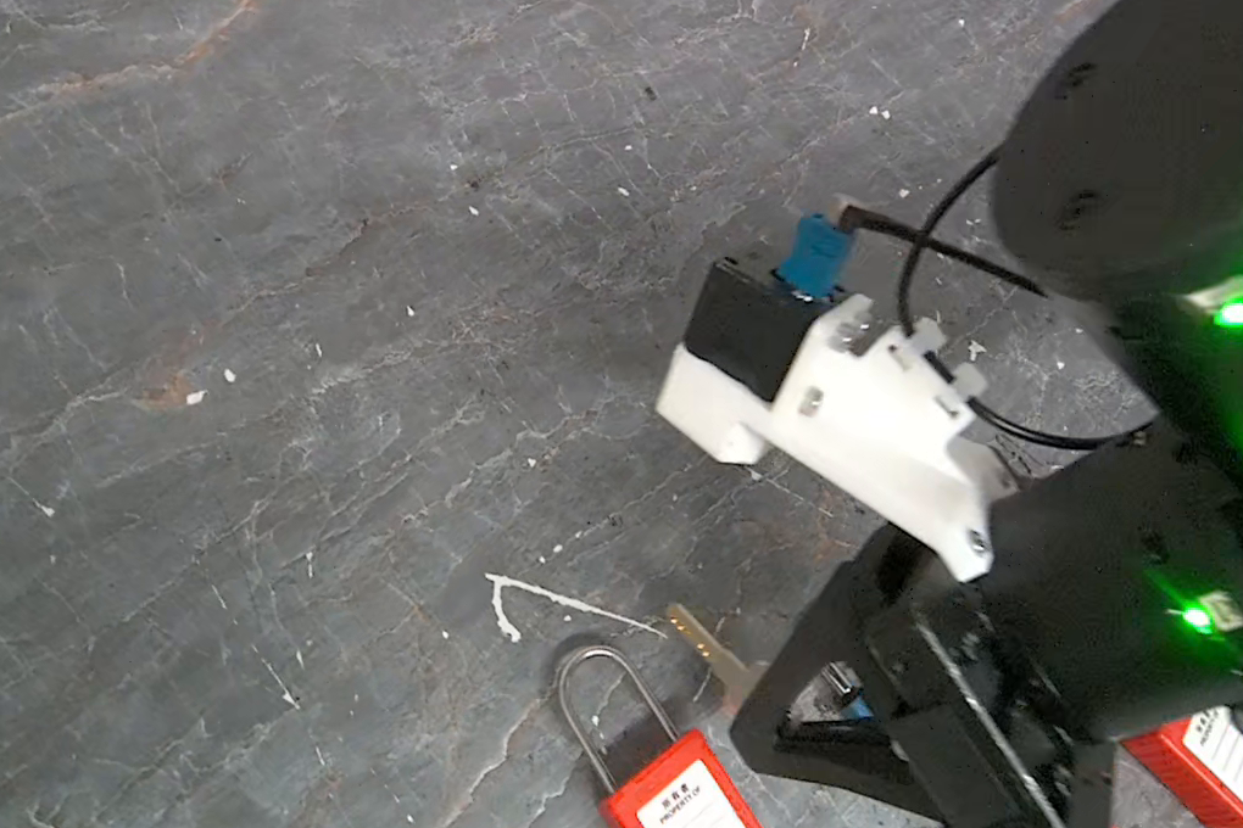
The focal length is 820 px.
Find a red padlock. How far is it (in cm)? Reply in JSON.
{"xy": [684, 823], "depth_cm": 26.3}
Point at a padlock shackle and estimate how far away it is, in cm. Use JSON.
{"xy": [595, 650], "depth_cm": 29.8}
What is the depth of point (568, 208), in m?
0.38
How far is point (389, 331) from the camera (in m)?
0.33
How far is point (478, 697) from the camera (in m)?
0.28
